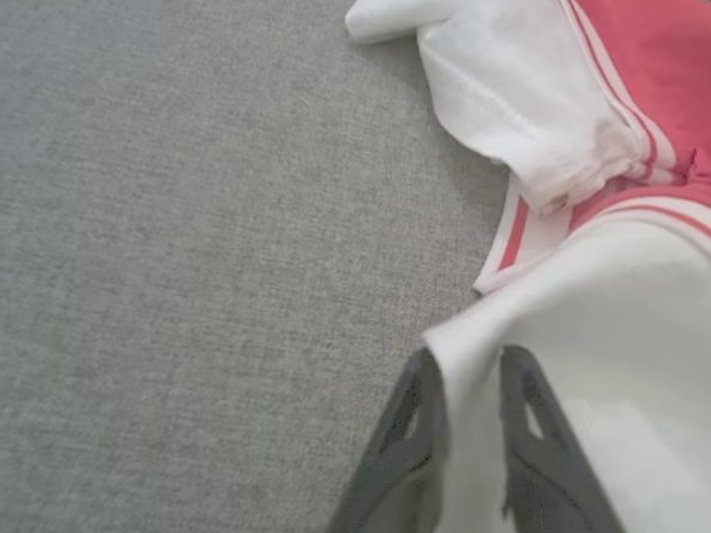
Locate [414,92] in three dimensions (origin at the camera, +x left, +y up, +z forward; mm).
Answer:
(-21, 60, 207)

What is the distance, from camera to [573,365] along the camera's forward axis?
0.358 feet

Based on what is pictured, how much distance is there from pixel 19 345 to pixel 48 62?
0.305 ft

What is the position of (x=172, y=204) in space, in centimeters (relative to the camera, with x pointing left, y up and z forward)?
(4.5, 1.5, 16.1)

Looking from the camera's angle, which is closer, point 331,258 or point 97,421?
point 97,421

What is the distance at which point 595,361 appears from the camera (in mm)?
111

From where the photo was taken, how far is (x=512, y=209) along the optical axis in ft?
0.582

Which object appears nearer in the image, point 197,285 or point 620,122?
point 197,285

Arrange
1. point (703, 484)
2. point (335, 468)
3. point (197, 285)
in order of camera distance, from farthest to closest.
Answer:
point (197, 285) → point (335, 468) → point (703, 484)

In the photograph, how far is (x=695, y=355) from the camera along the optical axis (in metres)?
0.115

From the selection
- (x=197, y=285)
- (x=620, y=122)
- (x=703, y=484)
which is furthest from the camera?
(x=620, y=122)

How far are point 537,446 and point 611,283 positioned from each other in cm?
4.6

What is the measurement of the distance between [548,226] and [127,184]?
0.113 metres

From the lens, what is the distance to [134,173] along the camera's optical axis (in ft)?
0.544

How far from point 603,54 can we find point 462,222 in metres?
0.077

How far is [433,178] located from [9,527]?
133 mm

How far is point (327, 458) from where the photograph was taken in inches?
5.00

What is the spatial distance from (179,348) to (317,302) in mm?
32

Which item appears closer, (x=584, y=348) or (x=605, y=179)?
(x=584, y=348)

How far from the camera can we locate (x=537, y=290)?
0.107m

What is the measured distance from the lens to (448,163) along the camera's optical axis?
0.616ft

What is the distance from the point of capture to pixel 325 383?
0.449ft

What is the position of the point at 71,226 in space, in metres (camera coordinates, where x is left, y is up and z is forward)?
(0.065, 0.009, 0.153)
